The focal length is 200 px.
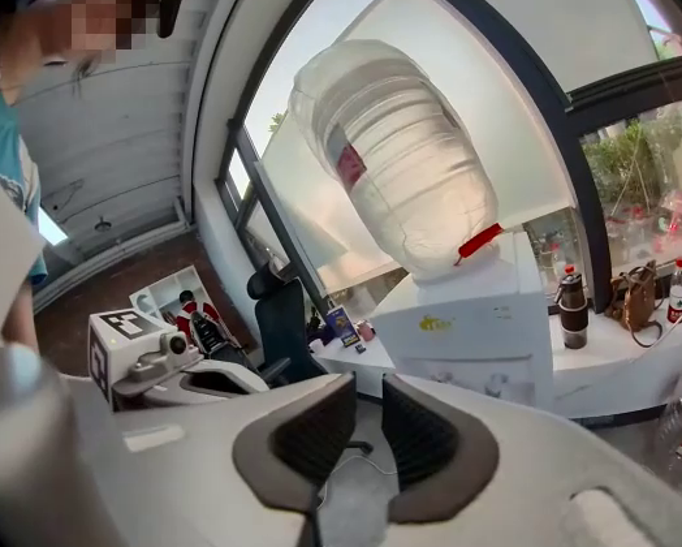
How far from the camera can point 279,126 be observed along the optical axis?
1187 millimetres

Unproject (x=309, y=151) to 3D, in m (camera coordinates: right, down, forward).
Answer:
(-0.209, -0.741, 1.109)

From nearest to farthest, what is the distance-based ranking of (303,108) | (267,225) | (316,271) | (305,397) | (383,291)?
1. (305,397)
2. (303,108)
3. (383,291)
4. (316,271)
5. (267,225)

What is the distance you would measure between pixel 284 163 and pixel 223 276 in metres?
1.858

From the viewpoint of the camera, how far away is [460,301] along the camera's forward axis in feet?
0.743

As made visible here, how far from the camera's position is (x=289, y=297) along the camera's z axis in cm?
108.5

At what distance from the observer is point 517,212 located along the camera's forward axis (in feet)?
1.789

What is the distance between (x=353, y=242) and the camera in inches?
46.28

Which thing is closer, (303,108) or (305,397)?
(305,397)

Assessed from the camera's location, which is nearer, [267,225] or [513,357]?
[513,357]

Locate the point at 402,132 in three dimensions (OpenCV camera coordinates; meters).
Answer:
(0.080, -0.198, 0.233)

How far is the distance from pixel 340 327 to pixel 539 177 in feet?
4.285

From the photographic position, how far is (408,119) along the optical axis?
8.95 inches

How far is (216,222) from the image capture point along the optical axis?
2.109 metres

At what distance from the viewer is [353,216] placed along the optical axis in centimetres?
109.6

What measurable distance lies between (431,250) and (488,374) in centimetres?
23.0

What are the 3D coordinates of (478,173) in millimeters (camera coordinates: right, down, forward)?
(199, -152, 234)

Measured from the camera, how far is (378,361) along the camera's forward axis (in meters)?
0.986

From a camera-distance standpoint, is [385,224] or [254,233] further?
[254,233]

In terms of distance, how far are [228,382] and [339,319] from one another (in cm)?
117.4

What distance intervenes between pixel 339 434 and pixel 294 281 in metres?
1.032

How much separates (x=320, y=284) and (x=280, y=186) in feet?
2.679

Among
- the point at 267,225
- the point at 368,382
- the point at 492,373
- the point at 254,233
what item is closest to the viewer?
the point at 492,373
